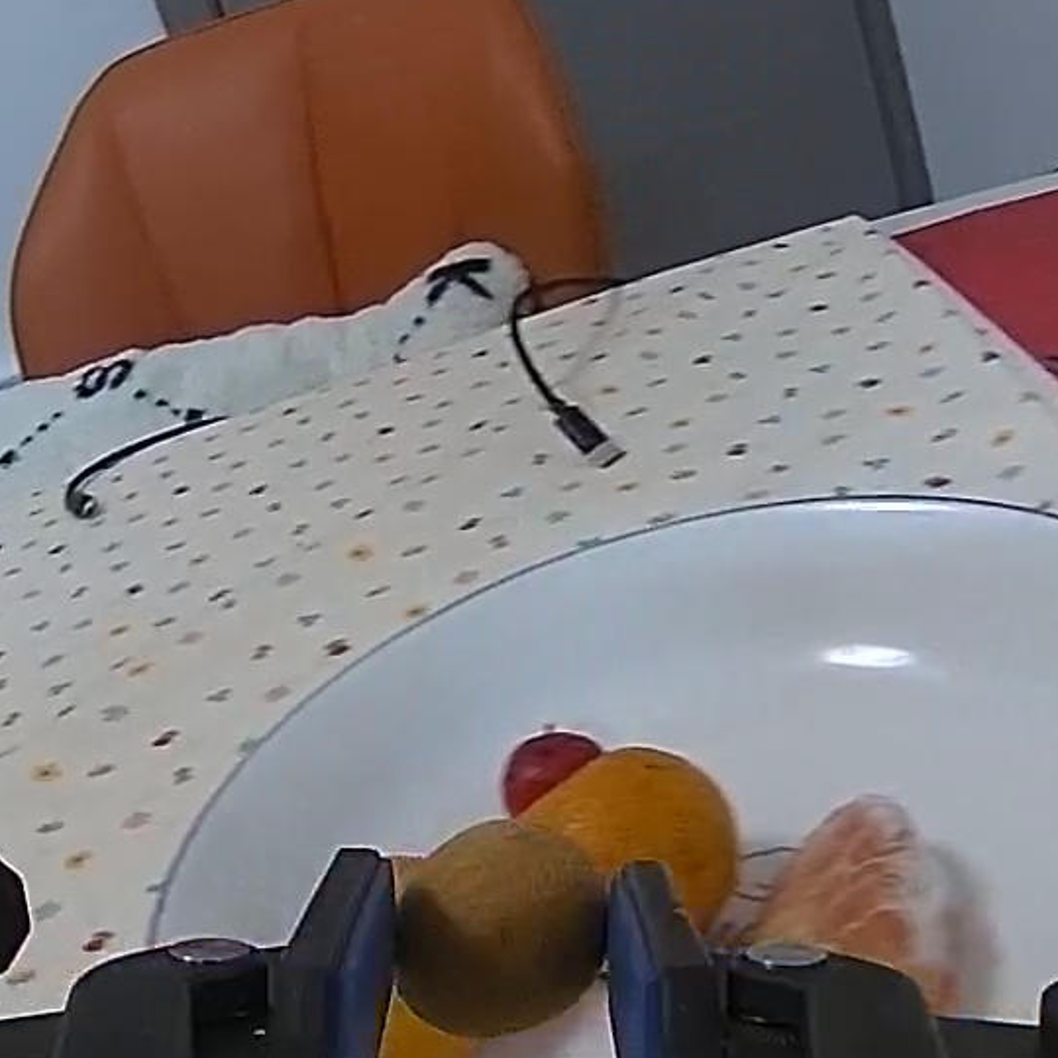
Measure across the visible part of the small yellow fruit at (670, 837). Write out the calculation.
True span ≈ 3.4 cm
Opposite edges: (576, 771), (735, 883)
Apparent span = √((735 - 576)² + (883 - 771)²) = 194 px
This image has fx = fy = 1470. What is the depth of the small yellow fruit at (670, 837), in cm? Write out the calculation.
Distance from the camera = focal length · true span / apparent span = 1470 · 3.4 / 194 = 25.8 cm
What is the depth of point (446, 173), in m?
0.980
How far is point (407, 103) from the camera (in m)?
0.985
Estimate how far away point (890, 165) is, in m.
1.873
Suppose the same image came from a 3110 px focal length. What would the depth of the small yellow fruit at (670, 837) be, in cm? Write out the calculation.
Distance from the camera = focal length · true span / apparent span = 3110 · 3.4 / 194 = 54.5 cm
